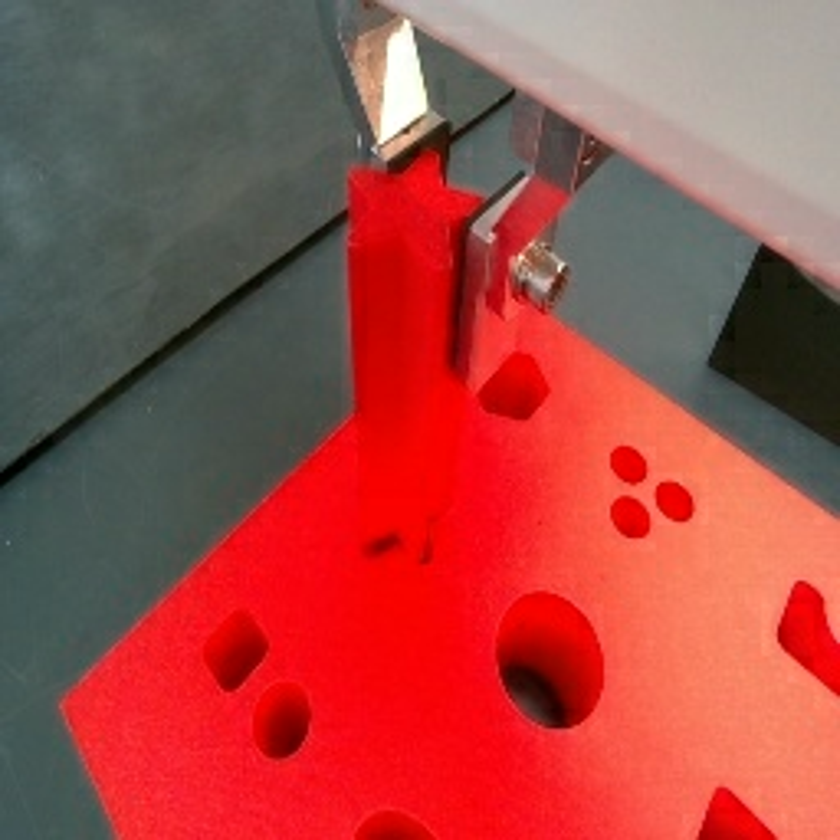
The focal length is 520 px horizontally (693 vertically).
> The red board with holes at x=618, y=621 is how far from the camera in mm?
Approximately 177 mm
